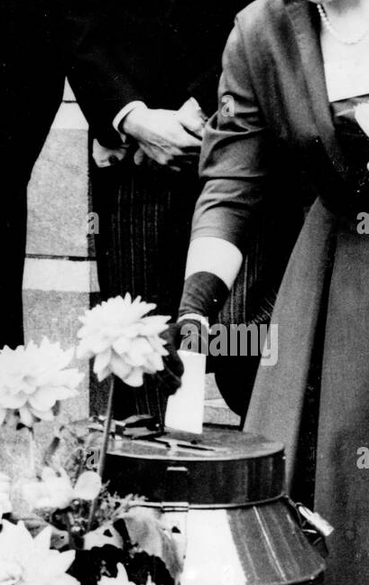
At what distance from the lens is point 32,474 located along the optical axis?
3671mm

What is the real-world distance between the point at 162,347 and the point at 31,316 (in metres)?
1.20

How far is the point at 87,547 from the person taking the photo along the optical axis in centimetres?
321

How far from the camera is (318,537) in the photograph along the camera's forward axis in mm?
3546

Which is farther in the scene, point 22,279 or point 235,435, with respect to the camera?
point 22,279

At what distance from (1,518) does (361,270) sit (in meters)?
0.99

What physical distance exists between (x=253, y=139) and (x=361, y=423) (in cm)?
71

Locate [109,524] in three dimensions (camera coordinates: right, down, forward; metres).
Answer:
(-0.15, 0.45, 3.22)

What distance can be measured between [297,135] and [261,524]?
908mm

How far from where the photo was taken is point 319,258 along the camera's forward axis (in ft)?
12.2

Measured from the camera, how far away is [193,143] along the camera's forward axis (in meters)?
4.18

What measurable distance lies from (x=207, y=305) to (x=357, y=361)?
0.36 m

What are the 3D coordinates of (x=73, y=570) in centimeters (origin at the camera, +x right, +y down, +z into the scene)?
(-22, 55, 326)

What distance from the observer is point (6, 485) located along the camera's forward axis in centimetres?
331

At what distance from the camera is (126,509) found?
3.24 meters

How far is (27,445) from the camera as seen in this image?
442 centimetres

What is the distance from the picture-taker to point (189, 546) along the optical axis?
3248mm

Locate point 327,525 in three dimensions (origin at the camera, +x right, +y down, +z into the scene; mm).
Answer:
(306, 501, 3508)

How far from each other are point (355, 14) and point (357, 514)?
1106 mm

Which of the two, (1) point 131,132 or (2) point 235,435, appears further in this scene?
(1) point 131,132
